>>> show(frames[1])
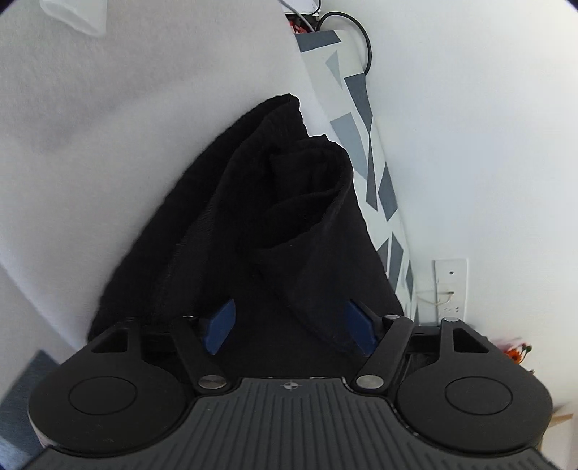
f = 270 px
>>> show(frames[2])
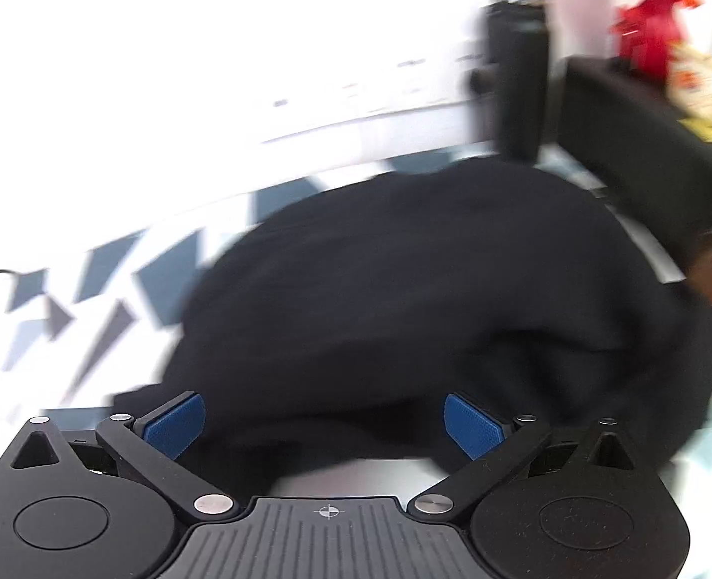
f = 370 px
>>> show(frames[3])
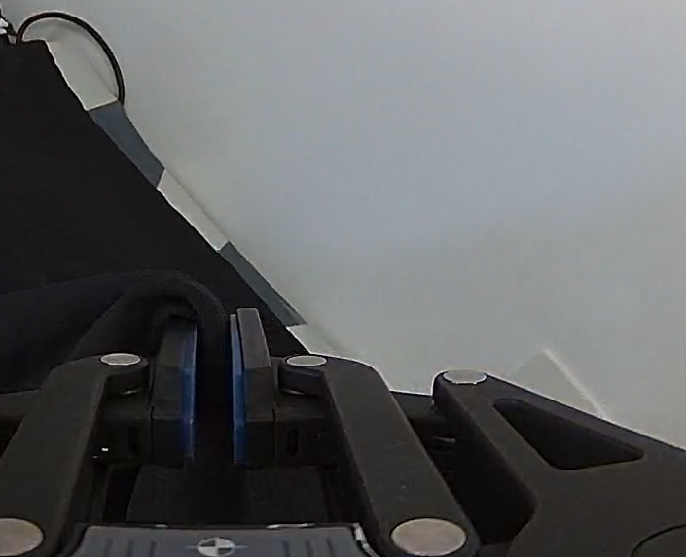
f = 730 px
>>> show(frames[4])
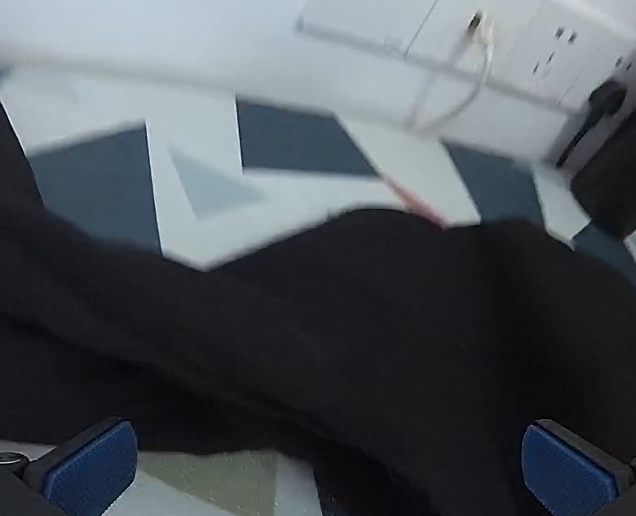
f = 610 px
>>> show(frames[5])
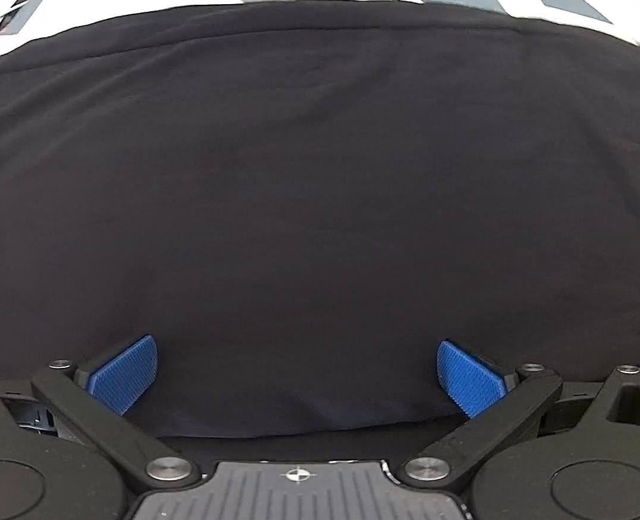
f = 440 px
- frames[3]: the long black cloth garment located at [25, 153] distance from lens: 51.5 cm
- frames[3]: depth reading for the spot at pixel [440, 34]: 63.5 cm
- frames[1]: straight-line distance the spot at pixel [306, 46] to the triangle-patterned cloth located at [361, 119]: 16.0 cm
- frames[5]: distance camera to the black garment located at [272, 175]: 19.7 cm
